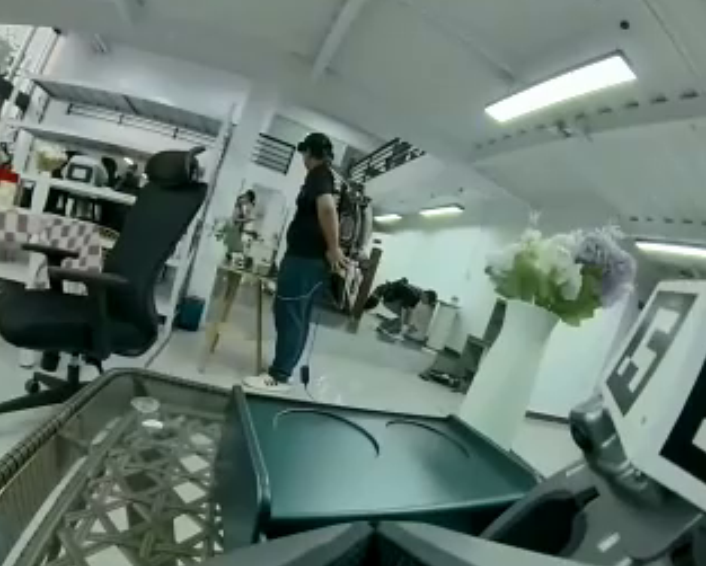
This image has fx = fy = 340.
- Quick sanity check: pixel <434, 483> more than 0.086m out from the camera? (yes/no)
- Yes.
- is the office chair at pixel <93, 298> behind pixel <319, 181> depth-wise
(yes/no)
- No.
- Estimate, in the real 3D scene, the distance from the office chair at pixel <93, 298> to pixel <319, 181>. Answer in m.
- 1.48m.
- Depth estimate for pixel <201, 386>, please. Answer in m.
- 0.41m.
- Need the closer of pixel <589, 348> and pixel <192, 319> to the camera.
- Pixel <192, 319>.
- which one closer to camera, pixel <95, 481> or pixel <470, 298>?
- Pixel <95, 481>.
